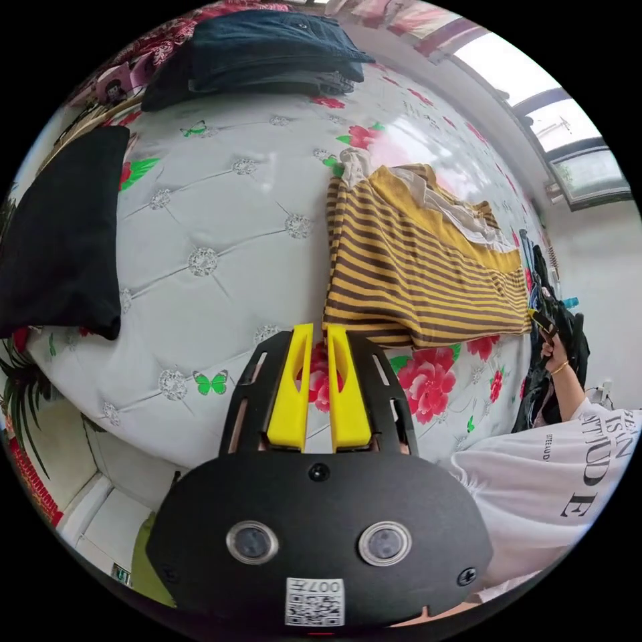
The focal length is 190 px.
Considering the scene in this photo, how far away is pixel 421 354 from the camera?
0.23 m

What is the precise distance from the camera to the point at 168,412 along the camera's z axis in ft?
0.45

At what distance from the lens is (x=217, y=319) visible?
0.16 m

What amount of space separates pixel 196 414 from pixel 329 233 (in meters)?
0.23

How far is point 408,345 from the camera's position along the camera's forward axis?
191 mm

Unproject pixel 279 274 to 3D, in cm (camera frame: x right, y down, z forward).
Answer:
(-4.2, -5.2, 18.0)

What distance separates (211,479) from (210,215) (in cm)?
22.0

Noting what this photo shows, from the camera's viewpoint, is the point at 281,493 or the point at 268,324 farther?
the point at 268,324

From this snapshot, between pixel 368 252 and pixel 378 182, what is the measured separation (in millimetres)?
106

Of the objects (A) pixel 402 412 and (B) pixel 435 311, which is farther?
(B) pixel 435 311

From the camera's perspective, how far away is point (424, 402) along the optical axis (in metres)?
0.23

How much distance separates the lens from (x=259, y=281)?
0.571ft

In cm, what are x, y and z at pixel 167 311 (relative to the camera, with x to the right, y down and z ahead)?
(-15.1, -1.4, 14.5)

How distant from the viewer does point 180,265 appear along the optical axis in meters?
0.15

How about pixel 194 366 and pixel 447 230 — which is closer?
pixel 194 366

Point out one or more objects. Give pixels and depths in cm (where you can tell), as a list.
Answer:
- white quilted mattress (213, 200): 15.8 cm
- folded black garment (60, 227)

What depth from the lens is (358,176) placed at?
0.18 m

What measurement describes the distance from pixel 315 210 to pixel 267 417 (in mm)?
210
